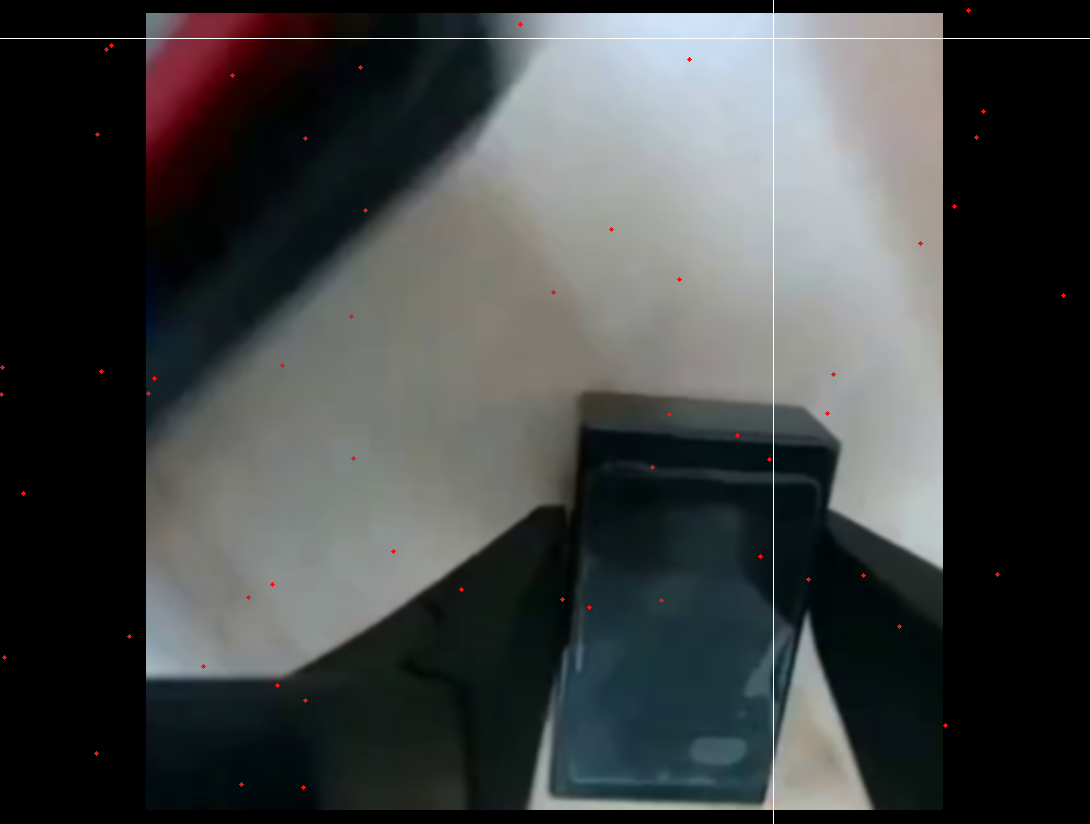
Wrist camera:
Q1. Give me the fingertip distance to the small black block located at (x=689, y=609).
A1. 1.6 centimetres

